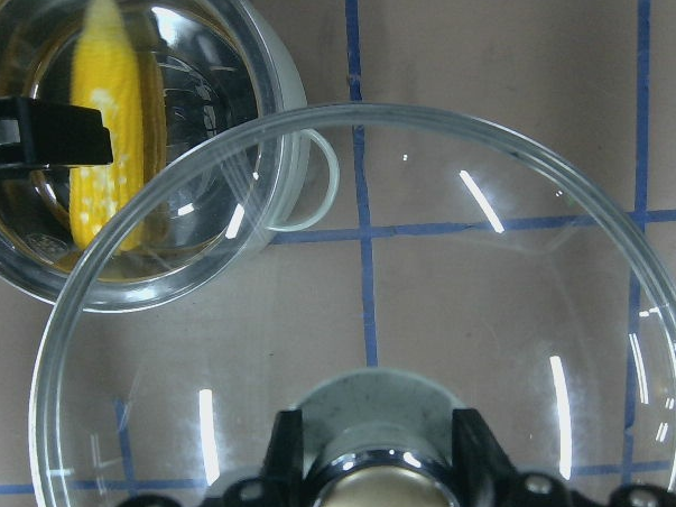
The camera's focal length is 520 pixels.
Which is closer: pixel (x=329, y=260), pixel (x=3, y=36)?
Closer: pixel (x=3, y=36)
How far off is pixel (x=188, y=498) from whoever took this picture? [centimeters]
Close to 51.9 centimeters.
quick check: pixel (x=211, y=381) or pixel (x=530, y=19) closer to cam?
Pixel (x=530, y=19).
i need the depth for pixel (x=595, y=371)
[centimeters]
About 47.5 centimeters from the camera.
